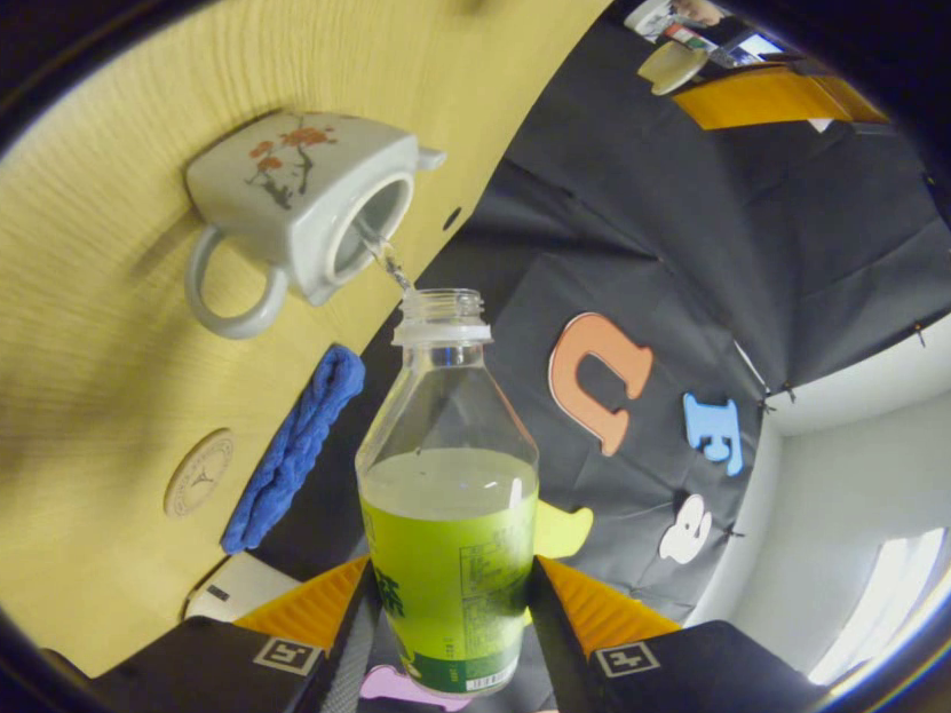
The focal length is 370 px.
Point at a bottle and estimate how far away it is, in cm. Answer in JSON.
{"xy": [445, 453], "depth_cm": 10.5}
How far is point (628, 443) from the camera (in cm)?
90.5
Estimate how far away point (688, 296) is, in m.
1.050
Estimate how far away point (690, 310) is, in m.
1.064
